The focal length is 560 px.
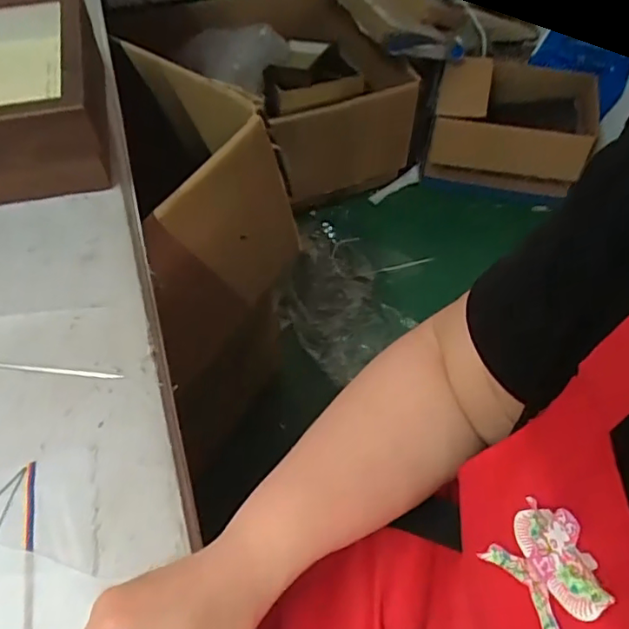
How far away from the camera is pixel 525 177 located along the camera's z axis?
1358 mm

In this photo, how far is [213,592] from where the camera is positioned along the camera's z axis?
0.28 meters

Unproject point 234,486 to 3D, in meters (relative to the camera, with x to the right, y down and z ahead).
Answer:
(-0.153, 0.328, 1.072)

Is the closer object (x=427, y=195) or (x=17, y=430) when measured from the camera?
(x=17, y=430)

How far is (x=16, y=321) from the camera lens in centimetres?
44.1

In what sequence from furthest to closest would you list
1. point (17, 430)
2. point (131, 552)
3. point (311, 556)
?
point (17, 430), point (131, 552), point (311, 556)

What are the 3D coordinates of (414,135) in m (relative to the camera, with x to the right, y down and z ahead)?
(0.230, -0.408, 1.291)

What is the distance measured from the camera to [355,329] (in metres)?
1.19

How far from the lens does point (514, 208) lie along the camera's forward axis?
53.26 inches

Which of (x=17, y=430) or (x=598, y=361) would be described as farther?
(x=17, y=430)

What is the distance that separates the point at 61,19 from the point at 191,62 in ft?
2.53

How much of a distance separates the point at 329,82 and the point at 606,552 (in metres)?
1.29

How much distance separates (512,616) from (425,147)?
4.042ft

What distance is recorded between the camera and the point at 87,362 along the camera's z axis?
0.43 metres

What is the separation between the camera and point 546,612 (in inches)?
9.34

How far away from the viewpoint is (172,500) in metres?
0.37

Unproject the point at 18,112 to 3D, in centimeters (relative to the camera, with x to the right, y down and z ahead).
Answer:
(-23.4, -16.0, 44.6)

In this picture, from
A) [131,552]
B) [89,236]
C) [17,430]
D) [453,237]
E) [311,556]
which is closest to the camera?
[311,556]

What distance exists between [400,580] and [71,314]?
0.32 metres

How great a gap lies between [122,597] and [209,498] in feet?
2.63

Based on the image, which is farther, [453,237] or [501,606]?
[453,237]

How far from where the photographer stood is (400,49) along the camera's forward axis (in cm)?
117.7

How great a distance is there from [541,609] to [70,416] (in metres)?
0.32
